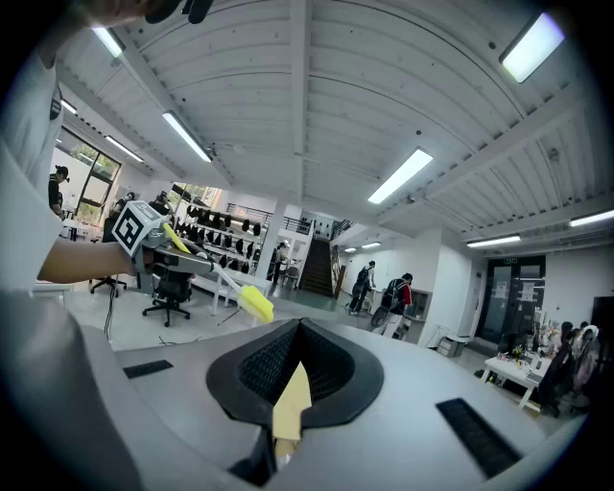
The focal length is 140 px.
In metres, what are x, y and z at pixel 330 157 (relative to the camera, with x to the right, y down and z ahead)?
(0.371, -1.369, 2.007)

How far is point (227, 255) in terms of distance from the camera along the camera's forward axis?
2.774m

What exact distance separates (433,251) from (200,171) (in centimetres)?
612.0

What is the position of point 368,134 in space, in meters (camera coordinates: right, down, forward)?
(0.747, -1.343, 1.403)

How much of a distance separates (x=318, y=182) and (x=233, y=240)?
6.969 ft

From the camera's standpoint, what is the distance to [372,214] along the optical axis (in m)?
3.451

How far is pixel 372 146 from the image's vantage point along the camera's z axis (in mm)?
1549

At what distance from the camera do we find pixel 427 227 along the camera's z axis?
3.065 meters

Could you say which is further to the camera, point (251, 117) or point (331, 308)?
point (331, 308)

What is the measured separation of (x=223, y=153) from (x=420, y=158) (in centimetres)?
320.1

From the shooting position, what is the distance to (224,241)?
2.791 meters

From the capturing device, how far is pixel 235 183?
3421mm

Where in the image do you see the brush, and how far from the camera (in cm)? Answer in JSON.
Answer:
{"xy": [256, 303], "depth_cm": 27.3}

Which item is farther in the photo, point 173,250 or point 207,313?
point 207,313

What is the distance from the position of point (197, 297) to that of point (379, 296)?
4602 millimetres

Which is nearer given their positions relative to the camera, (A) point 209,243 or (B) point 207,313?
(B) point 207,313

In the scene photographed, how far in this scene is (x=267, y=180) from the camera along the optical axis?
319.8cm

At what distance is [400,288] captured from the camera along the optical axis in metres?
2.439
